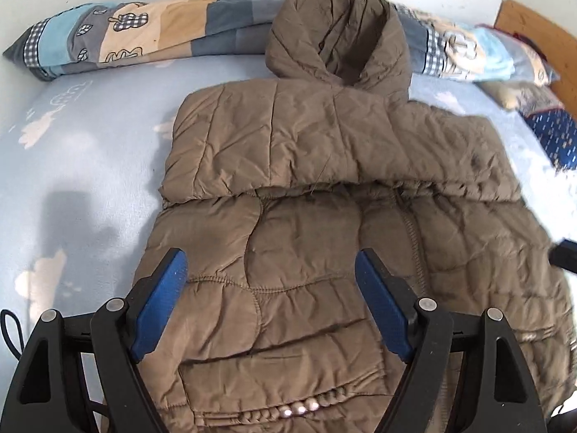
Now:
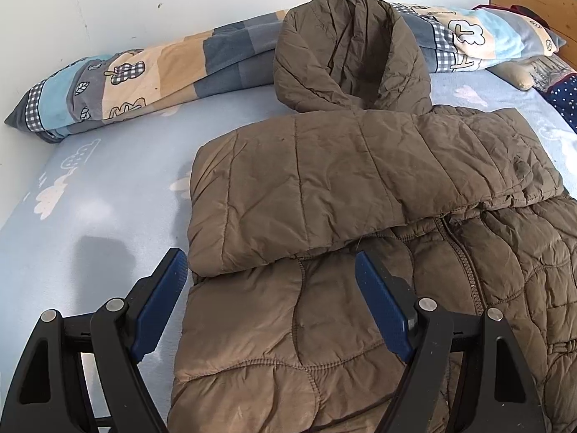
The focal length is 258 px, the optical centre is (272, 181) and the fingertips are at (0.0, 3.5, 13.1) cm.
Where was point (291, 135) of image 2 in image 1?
[271, 94]
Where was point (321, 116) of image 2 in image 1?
[301, 84]
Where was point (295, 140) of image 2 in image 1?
[274, 99]
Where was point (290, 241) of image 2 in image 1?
[255, 176]
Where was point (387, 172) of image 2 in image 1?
[349, 136]
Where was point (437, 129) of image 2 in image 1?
[404, 114]
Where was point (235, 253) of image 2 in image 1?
[206, 180]
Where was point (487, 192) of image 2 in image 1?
[439, 172]
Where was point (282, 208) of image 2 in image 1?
[253, 150]
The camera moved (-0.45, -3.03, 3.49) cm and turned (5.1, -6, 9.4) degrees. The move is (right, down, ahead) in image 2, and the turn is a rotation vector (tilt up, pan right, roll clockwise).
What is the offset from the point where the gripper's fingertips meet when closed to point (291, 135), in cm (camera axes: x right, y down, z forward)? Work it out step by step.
In image 1: (271, 94)
Lens distortion: too large to triangulate
Depth ≈ 27.5 cm
Right of the camera = (x - centre x) * depth / focal length = (291 - 272) * 27.5 / 258 = 2.0 cm
Down from the camera = (y - centre y) * depth / focal length = (135 - 181) * 27.5 / 258 = -4.9 cm
From the fingertips = (right, down, depth) - fingertips = (2.0, -4.9, 27.5) - (0.0, 3.5, 13.1) = (2.0, -8.4, 14.4) cm
Would closing now pinch that exact spot? no
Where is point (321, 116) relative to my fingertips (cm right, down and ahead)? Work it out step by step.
In image 1: (301, 84)
Lens distortion: too large to triangulate
Depth ≈ 28.8 cm
Right of the camera ≈ 5.6 cm
Down from the camera ≈ -7.5 cm
From the fingertips = (right, down, depth) - fingertips = (5.6, -7.5, 28.8) - (0.0, 3.5, 13.1) = (5.6, -11.0, 15.7) cm
Would closing now pinch that exact spot? no
